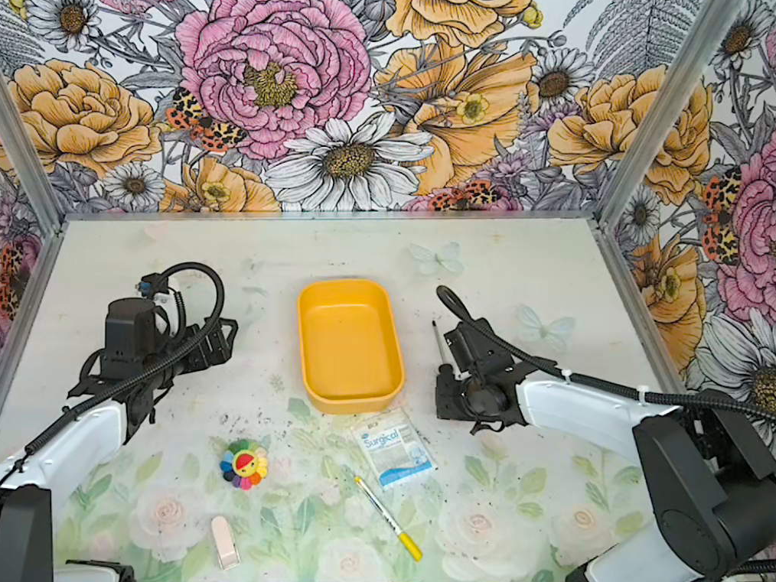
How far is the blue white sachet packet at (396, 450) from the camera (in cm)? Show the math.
Endpoints: (381, 421), (410, 480)
Actual span ≈ 9.8 cm
Span in pixels = sqrt((410 - 381)^2 + (480 - 421)^2) = 66 px
Focal length ≈ 580 px
Depth = focal length * actual span / span in pixels = 580 * 9.8 / 66 = 86.1 cm
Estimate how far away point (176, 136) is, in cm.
112.4
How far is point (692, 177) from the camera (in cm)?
101.4
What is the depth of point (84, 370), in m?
0.697
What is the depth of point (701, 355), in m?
0.993
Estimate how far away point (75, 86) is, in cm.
104.0
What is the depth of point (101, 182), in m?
1.217
